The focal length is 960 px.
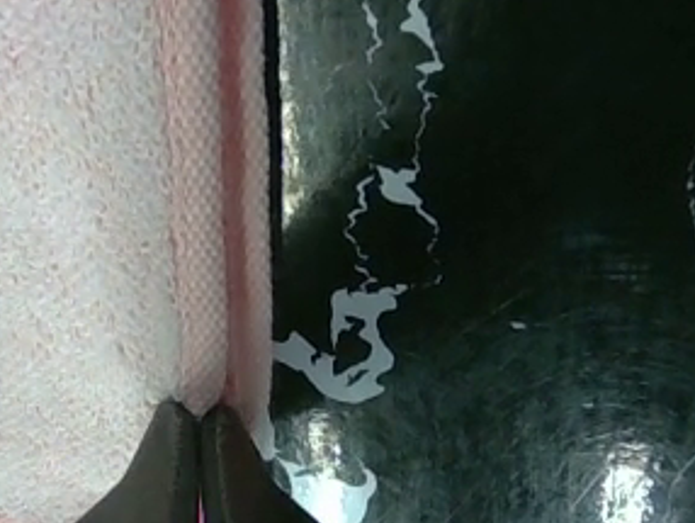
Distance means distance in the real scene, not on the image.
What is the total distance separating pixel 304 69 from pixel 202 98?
13 millimetres

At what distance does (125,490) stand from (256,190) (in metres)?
0.041

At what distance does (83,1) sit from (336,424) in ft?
0.233

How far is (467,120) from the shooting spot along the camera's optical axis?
113 mm

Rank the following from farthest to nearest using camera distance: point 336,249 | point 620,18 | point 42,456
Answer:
point 42,456
point 336,249
point 620,18

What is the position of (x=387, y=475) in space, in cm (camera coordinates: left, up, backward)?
(-0.6, -3.3, -14.7)

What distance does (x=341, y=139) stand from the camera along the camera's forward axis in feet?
0.391

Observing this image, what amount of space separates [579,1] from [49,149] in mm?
68

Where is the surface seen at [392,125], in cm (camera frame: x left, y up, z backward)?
(-0.5, 1.6, -11.6)

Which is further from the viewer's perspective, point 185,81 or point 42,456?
point 42,456

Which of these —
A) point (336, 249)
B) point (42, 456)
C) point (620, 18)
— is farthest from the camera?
point (42, 456)

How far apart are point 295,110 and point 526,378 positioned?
47 mm

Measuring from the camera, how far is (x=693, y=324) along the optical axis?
0.393 ft

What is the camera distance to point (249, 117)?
0.116 m

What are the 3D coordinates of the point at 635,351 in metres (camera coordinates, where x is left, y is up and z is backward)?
(-0.035, -0.011, -0.124)

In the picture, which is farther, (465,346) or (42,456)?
(42,456)

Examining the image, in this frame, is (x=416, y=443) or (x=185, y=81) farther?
(x=416, y=443)

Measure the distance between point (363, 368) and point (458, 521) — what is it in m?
0.031

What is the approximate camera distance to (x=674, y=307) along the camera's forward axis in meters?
0.119

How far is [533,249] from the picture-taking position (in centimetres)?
12.0

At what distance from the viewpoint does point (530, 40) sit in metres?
0.107

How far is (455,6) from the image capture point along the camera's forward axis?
10.7 centimetres

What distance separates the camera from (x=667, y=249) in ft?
0.379
